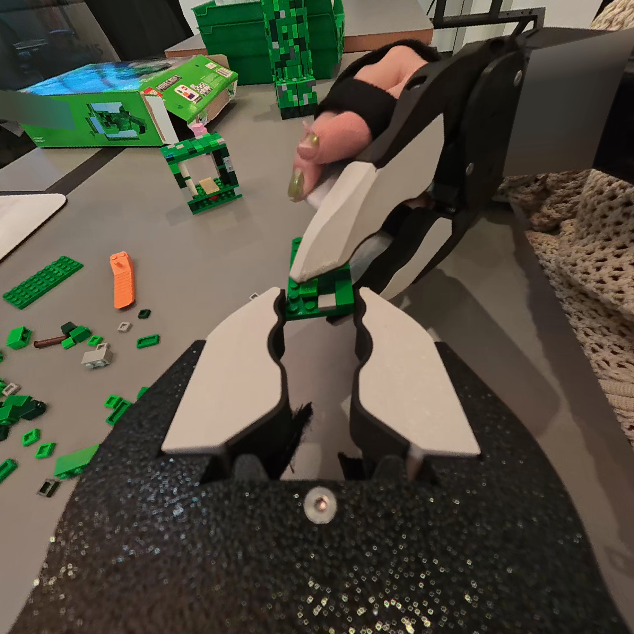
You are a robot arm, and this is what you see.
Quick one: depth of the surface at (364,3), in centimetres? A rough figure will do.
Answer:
105
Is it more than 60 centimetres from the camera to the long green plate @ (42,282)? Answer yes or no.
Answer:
no
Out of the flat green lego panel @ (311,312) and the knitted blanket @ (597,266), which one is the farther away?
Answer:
knitted blanket
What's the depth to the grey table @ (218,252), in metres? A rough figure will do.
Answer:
0.29
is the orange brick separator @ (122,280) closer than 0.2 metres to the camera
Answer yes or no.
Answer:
no
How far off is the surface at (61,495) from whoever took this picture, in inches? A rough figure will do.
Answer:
6
